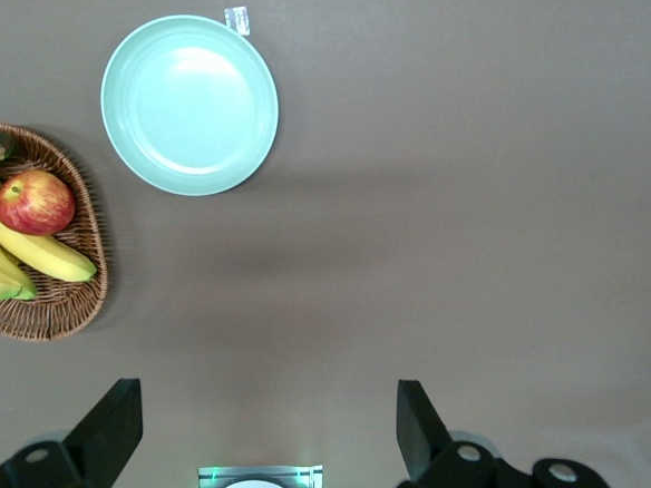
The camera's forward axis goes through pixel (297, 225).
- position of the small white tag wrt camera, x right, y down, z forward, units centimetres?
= -6.9, -23.4, 47.8
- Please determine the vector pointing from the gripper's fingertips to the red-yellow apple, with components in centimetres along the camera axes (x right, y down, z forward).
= -27.5, -8.6, 29.7
